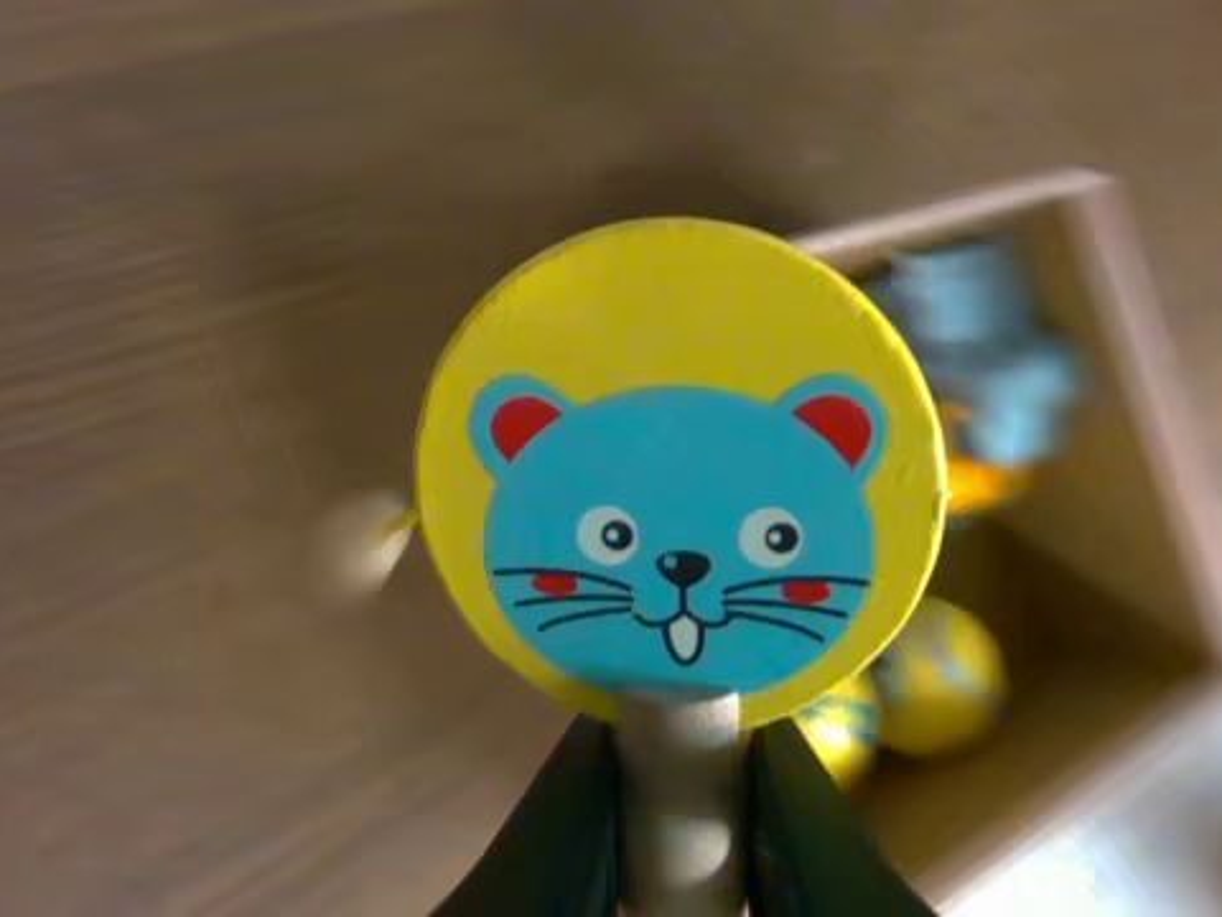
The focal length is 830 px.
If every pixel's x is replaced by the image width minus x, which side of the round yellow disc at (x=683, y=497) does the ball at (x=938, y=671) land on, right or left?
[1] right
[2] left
[2]
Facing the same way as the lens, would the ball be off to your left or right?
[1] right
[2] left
[1]
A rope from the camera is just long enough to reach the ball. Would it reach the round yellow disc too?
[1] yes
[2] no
[1]
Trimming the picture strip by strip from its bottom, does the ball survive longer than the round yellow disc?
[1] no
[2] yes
[1]
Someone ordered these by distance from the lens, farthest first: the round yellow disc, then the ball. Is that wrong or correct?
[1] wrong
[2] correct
[1]
